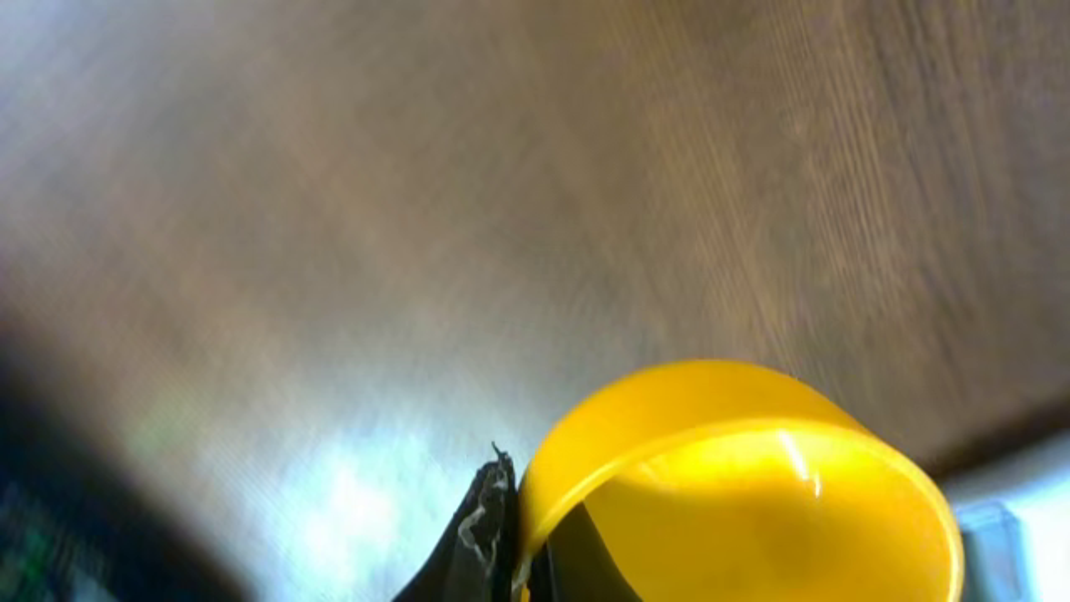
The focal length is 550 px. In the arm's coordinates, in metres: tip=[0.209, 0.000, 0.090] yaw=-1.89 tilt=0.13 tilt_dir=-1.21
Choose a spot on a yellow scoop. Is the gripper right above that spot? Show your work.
Yellow scoop: pixel (729, 524)
Where the gripper would land: (502, 290)
Offset right in the image ~ 0.042 m
Offset up in the image ~ -0.017 m
Image right, in the arm's axes = (cos(yaw), sin(yaw)) = (cos(-1.89), sin(-1.89)) = (-0.314, -0.949)
Image up, in the arm's axes = (-sin(yaw), cos(yaw)) = (0.949, -0.314)
Move = offset right * image right + offset up * image up = 0.042 * (-0.314, -0.949) + (-0.017) * (0.949, -0.314) = (-0.029, -0.035) m
Goal = tip + move = (0.209, 0.000) + (-0.029, -0.035) = (0.180, -0.035) m
Length of the move = sqrt((-0.029)**2 + (-0.035)**2) = 0.045 m
Lined up (within 0.02 m)? 0.045 >= 0.02, so no
